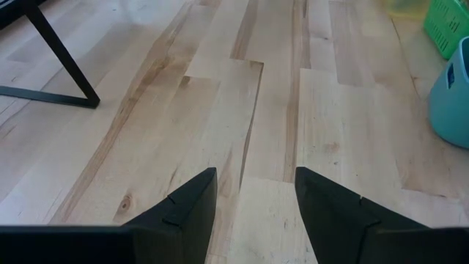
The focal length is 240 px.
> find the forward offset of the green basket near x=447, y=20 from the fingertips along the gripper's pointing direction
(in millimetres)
229
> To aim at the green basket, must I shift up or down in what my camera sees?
up
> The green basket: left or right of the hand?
right
